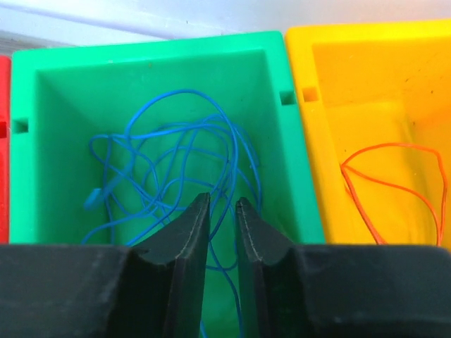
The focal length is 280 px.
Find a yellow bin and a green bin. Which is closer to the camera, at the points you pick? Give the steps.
Yellow bin: at (366, 78), depth ≈ 16.4 cm
Green bin: at (42, 91), depth ≈ 11.7 cm
Comparison: 11.7 < 16.4
Closer: green bin
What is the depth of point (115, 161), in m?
0.183
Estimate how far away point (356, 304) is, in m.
0.031
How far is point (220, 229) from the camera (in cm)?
18.1
